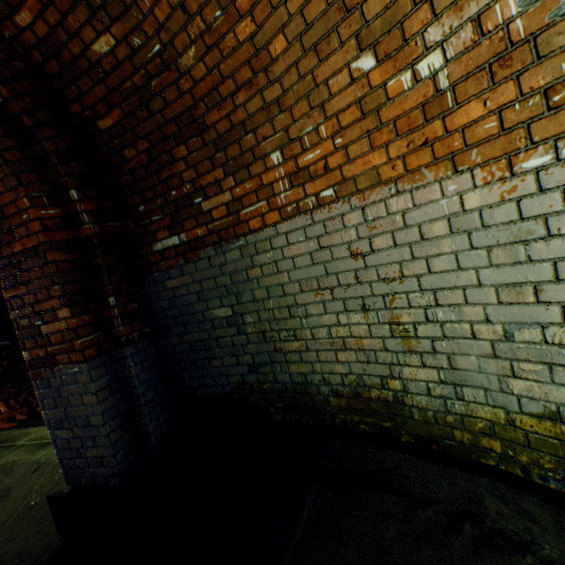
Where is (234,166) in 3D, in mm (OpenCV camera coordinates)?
(-366, -889, 2202)

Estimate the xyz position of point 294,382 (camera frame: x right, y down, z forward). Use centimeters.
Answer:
(10, 83, 239)

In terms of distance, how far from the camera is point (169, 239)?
2689 mm

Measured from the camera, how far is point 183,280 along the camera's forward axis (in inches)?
107

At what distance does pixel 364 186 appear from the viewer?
168 centimetres

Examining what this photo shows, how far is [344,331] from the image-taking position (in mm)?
2035

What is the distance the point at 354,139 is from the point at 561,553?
2257mm

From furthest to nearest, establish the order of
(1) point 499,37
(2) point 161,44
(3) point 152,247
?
(3) point 152,247 > (2) point 161,44 > (1) point 499,37

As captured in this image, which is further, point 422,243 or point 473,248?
point 422,243

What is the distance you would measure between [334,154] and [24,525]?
171 inches

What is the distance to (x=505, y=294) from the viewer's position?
1324 millimetres

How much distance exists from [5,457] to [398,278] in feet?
17.4

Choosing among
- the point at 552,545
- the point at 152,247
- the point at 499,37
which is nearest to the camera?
the point at 499,37

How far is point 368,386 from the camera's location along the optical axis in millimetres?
2017

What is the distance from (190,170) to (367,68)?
4.99 ft

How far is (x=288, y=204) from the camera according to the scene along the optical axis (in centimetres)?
205

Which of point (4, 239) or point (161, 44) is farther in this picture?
point (4, 239)

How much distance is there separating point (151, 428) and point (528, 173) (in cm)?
321

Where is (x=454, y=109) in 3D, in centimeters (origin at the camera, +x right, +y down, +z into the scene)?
(77, -77, 128)

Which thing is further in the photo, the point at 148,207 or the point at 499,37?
the point at 148,207

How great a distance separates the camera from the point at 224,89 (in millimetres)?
2000

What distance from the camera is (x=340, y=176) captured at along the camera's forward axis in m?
1.77

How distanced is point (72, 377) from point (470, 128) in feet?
10.5
